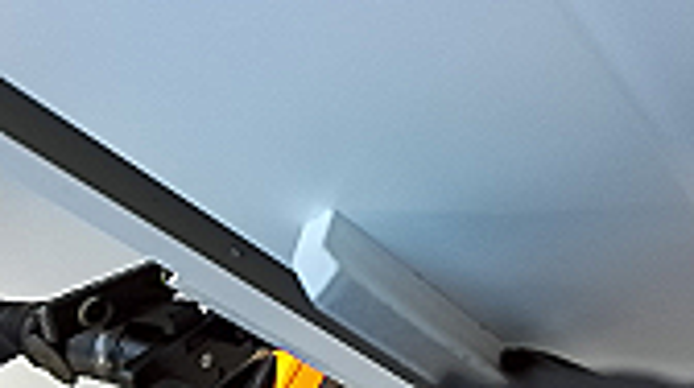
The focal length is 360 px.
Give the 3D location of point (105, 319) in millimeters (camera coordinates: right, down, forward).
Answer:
(-157, 83, 242)

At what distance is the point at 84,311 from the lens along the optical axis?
0.775 ft

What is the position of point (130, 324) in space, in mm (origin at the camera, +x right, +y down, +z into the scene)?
(-144, 88, 249)

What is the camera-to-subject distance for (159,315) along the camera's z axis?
9.83 inches

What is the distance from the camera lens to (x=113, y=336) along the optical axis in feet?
0.809

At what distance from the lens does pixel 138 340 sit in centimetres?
23.9

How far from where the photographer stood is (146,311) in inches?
10.05

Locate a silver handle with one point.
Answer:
[386, 295]

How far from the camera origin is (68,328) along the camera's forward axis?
0.233 m

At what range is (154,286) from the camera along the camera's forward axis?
27.2cm

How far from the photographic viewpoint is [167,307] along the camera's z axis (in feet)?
0.842
